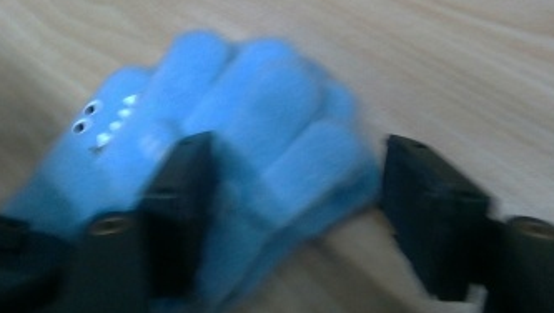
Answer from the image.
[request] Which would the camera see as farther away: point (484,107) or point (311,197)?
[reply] point (484,107)
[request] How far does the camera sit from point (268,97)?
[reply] approx. 8.7 cm
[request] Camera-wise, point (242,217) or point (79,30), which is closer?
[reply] point (242,217)
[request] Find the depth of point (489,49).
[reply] approx. 12.7 cm
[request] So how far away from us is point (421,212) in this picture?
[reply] approx. 7.6 cm
